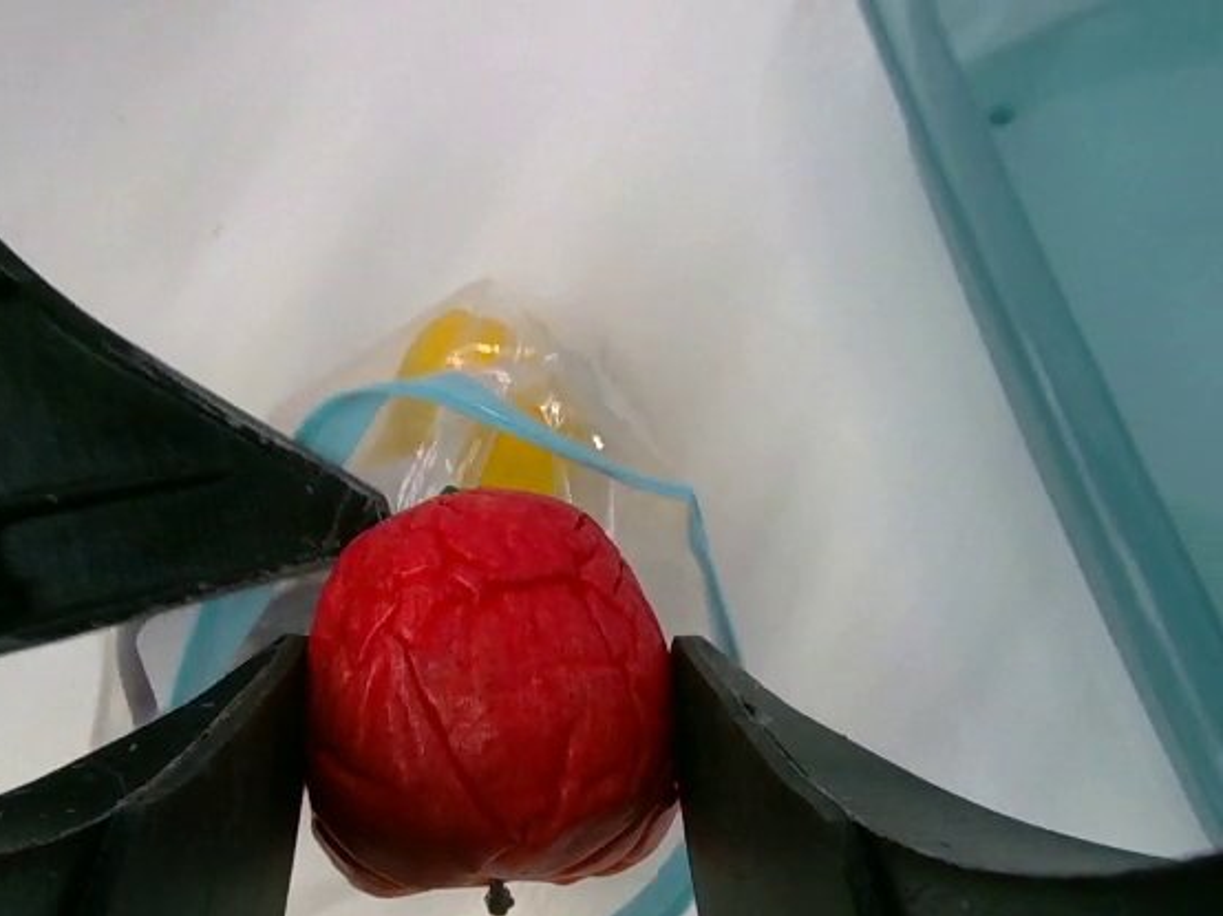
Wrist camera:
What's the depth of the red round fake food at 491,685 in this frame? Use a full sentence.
The red round fake food at 491,685 appears at a camera distance of 4.6 inches.

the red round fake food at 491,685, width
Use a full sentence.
A grasp on the red round fake food at 491,685 requires a jaw opening of about 2.1 inches.

